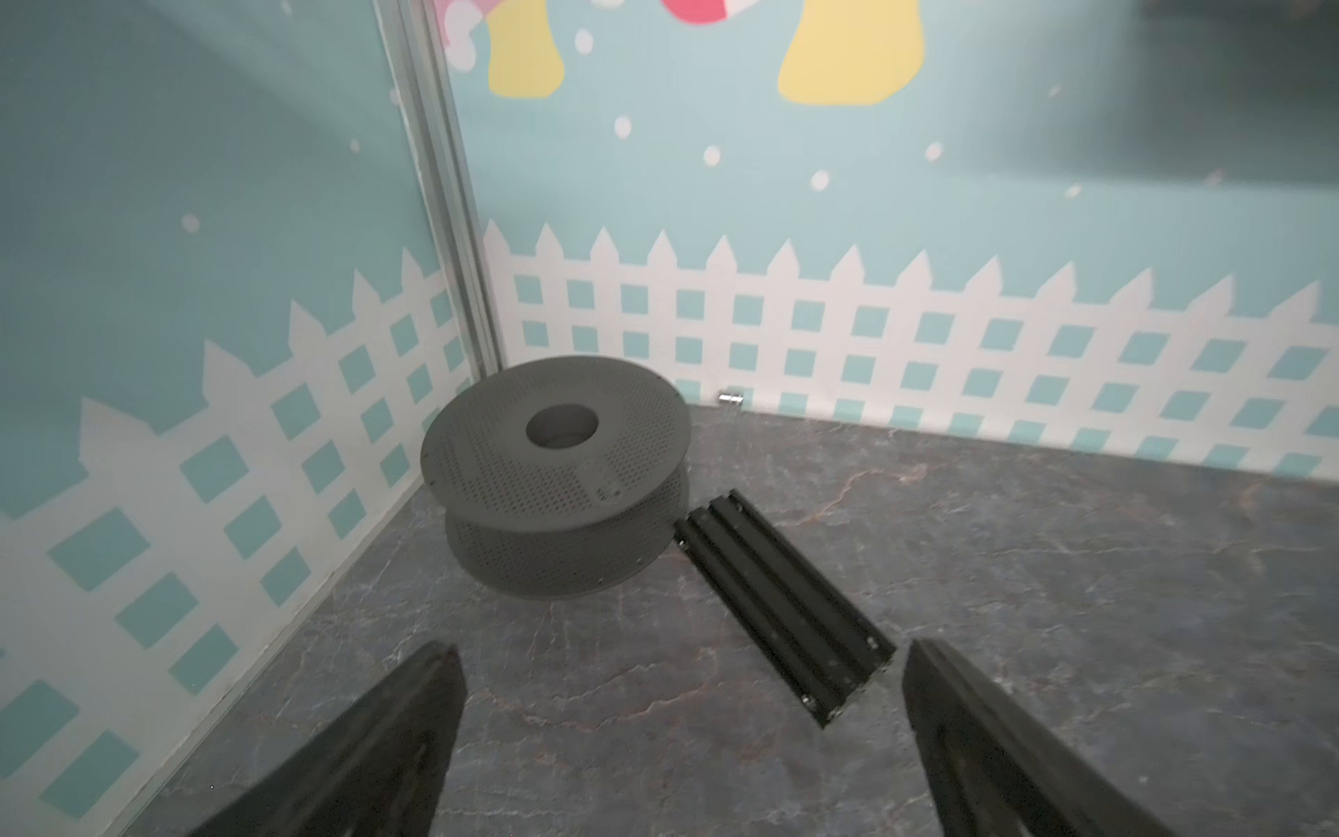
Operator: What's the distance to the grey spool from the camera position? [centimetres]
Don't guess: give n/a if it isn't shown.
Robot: 31.6 centimeters
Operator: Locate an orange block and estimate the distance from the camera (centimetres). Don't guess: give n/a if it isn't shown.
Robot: n/a
